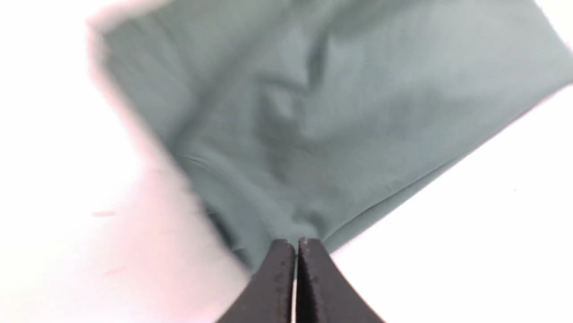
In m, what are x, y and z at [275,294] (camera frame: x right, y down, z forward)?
(-0.003, 0.027, 0.084)

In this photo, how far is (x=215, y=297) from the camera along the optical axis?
1.118 ft

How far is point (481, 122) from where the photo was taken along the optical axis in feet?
1.083

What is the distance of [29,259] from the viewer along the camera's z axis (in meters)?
0.337

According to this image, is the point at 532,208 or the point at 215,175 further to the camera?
the point at 532,208

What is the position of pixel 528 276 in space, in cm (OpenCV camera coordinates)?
(20.6, 9.4, 34.9)

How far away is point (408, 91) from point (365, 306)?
260 millimetres

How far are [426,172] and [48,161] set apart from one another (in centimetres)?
30.7

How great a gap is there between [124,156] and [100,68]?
7.5 centimetres

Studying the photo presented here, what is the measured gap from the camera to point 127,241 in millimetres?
339

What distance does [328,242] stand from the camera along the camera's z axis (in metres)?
0.320

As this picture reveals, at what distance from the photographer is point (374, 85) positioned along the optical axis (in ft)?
1.017

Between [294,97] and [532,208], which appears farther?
[532,208]

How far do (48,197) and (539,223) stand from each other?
418 millimetres

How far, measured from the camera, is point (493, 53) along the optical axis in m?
0.337

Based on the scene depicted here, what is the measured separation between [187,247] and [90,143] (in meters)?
0.118

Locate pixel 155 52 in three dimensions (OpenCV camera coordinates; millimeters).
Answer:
(-108, -93, 330)

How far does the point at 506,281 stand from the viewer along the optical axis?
34.9 cm

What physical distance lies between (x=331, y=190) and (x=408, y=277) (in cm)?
10.8

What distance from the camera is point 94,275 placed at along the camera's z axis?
1.110 feet
